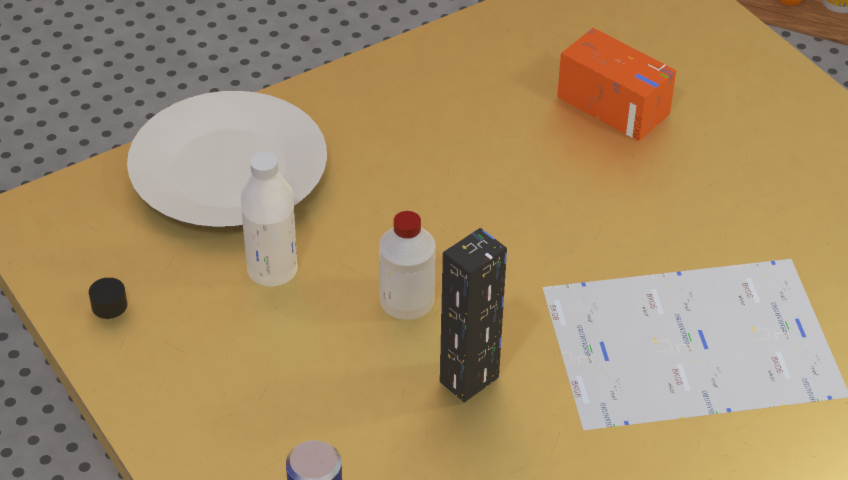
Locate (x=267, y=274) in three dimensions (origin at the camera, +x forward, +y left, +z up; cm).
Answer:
(196.5, 17.8, -3.9)

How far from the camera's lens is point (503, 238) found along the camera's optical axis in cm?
203.6

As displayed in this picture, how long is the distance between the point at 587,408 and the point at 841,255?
0.39m

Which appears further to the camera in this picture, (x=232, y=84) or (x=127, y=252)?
(x=232, y=84)

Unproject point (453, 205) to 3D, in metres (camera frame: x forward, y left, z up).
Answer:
(2.074, -0.035, 0.041)

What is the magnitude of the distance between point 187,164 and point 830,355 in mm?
798

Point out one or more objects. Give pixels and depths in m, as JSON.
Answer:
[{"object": "cylinder", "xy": [108, 298], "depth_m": 1.929}, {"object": "bottle", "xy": [407, 268], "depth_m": 1.885}]

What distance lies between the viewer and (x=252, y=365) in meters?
1.90

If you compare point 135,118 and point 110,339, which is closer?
point 110,339

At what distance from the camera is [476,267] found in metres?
1.72

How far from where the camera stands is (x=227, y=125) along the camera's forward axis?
2162mm

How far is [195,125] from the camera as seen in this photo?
7.074 ft

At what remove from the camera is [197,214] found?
6.692 ft

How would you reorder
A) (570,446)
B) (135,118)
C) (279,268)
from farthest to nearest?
1. (135,118)
2. (279,268)
3. (570,446)

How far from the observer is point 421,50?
227.7 cm

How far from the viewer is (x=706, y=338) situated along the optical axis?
1929 millimetres

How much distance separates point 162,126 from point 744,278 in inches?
28.91

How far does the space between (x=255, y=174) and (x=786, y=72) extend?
30.36 inches
